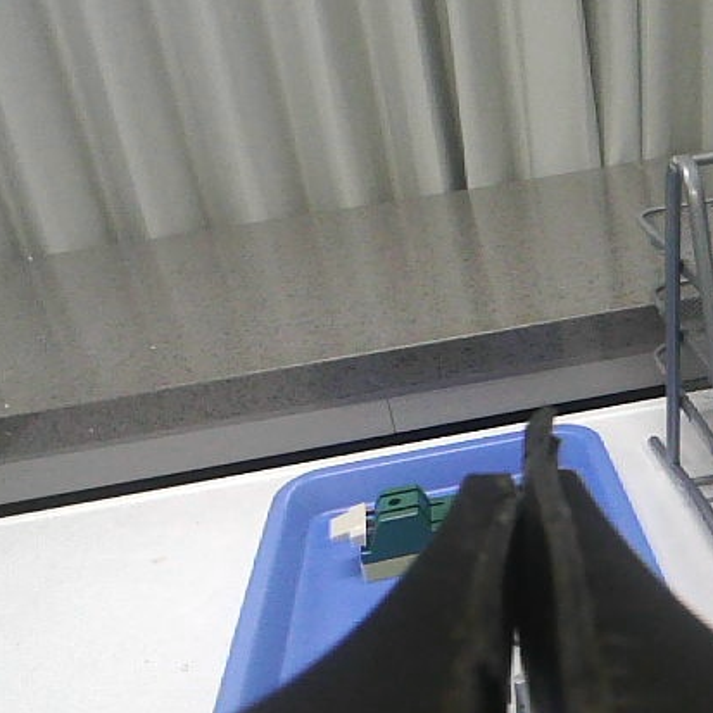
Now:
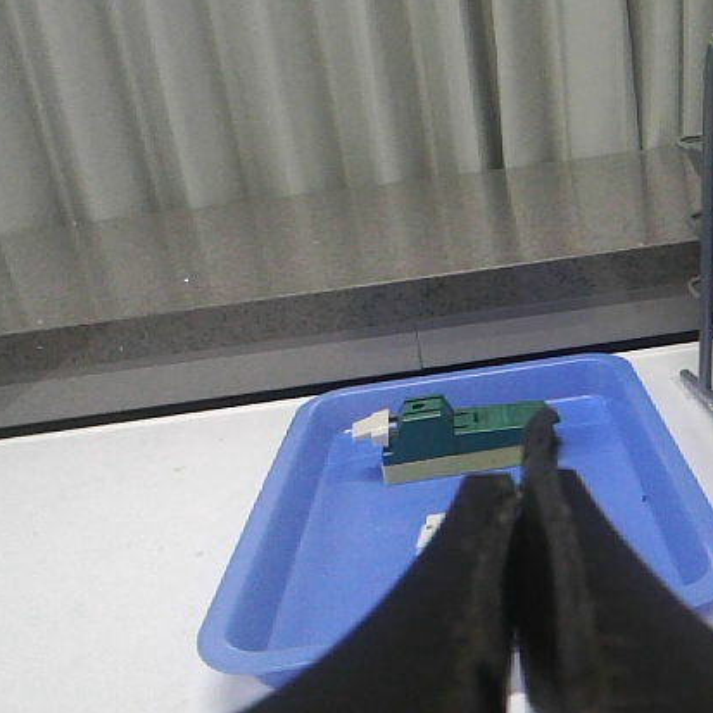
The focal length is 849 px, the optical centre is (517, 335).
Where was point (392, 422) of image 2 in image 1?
[369, 517]
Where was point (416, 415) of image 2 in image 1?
[393, 514]
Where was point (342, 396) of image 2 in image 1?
[318, 478]
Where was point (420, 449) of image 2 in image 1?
[397, 547]
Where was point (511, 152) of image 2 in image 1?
[474, 167]
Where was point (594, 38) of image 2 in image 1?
[554, 58]
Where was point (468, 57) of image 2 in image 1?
[428, 82]
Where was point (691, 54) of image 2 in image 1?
[651, 72]
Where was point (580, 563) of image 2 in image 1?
on the gripper
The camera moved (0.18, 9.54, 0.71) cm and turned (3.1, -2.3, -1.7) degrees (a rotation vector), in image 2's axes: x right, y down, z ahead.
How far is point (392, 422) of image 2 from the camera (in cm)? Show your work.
Same point in image 1: (369, 517)
Lens distortion: small
Without the rotation = (369, 517) rotated by (-3.1, 2.3, 1.7) degrees = (396, 560)
Parallax in y = 560 - 422 = 138 px
Pixels from centre = 560 - 335 = 225 px
Depth = (focal length * move down - pixels from centre * move ahead) / parallax = (849 * 9.54 - 225 * 0.71) / 138 = (8099.46 - 159.75) / 138 = 7939.71 / 138 = 57.5 cm
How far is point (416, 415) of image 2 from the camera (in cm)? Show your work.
Same point in image 1: (393, 514)
Lens distortion: small
Without the rotation = (393, 514) rotated by (-3.1, 2.3, 1.7) degrees = (420, 558)
Parallax in y = 558 - 415 = 143 px
Pixels from centre = 558 - 335 = 223 px
Depth = (focal length * move down - pixels from centre * move ahead) / parallax = (849 * 9.54 - 223 * 0.71) / 143 = (8099.46 - 158.33) / 143 = 7941.13 / 143 = 55.5 cm
